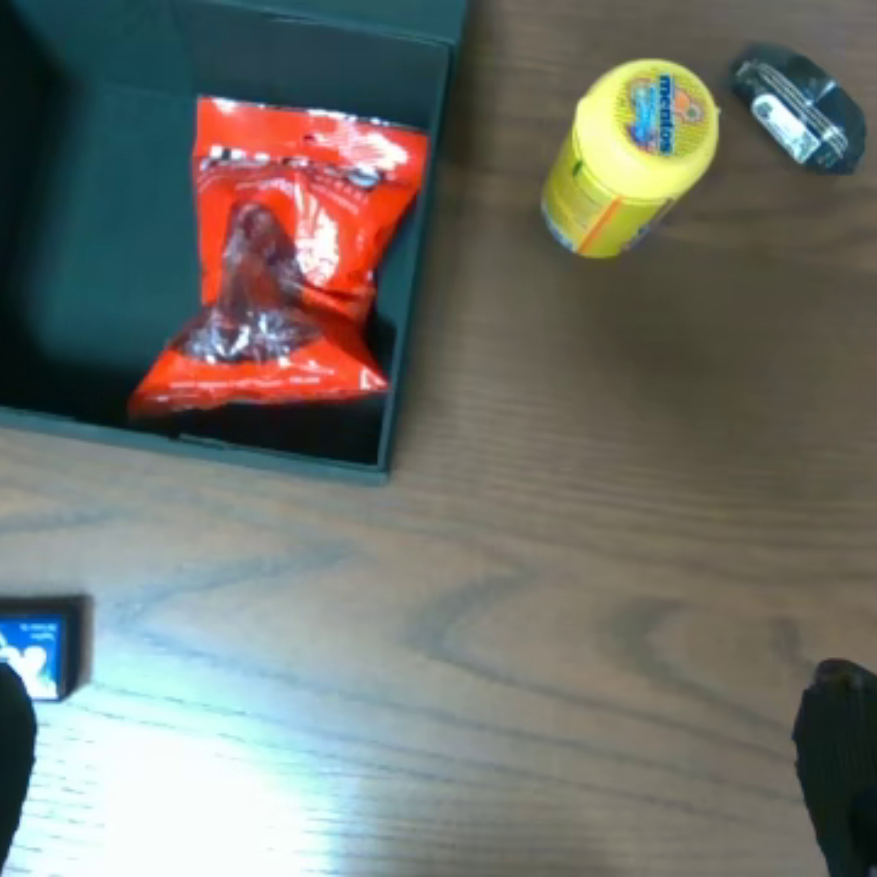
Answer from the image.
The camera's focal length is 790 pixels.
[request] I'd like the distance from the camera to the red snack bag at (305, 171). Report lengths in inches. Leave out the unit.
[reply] 13.8
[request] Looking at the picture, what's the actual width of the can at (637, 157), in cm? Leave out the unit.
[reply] 5.4
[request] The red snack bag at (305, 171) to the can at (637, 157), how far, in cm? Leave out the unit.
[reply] 14.2
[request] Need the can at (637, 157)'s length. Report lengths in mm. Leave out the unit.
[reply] 91
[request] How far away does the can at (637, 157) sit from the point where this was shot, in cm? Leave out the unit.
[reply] 30.7
